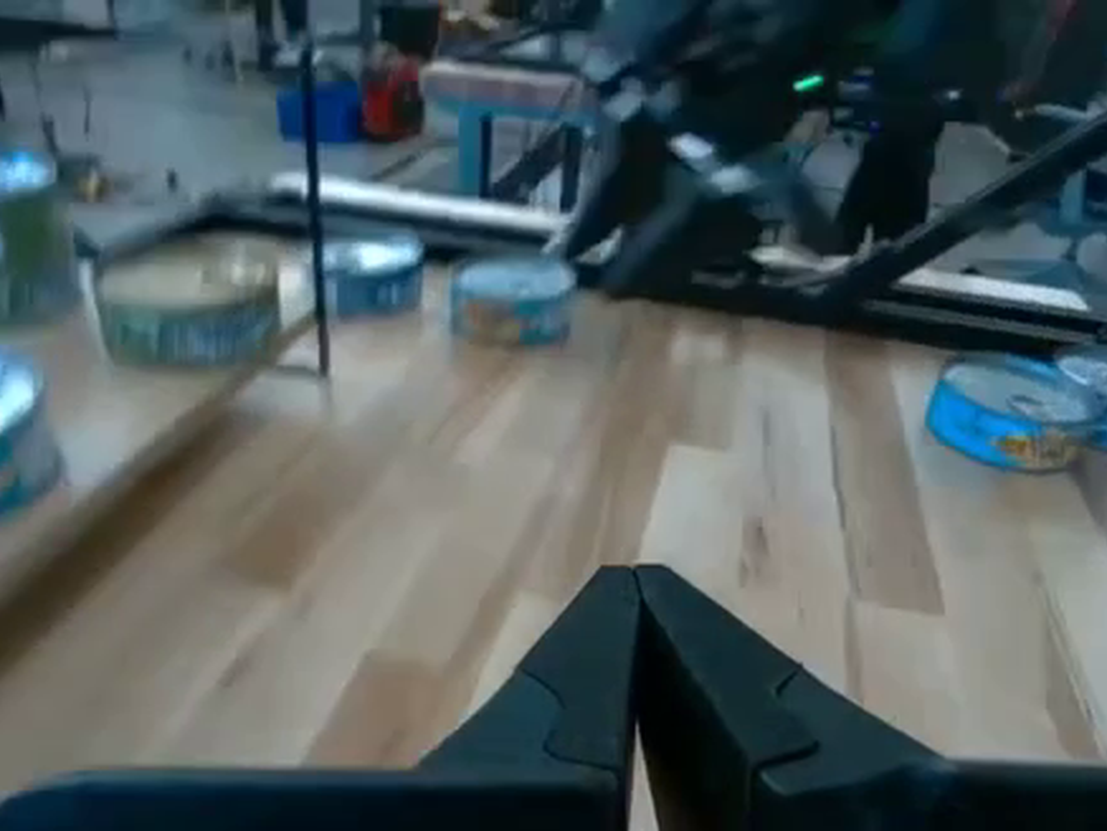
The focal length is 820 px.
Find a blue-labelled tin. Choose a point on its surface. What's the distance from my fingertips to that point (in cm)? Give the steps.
Where the fingertips would meet: pixel (641, 608), depth ≈ 11.0 cm
Blue-labelled tin: pixel (1012, 414), depth ≈ 44.3 cm
Forward = object depth - fingertip depth = 44.3 - 11.0 = 33.3 cm
Right of the fingertips ≈ 23.2 cm
Down from the fingertips ≈ -4.7 cm
Distance = sqrt(forward^2 + right^2 + down^2) = sqrt(33.3^2 + 23.2^2 + (-4.7)^2) = 40.9 cm
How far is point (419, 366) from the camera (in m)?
0.506
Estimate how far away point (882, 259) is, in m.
0.580
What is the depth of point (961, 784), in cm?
3.5
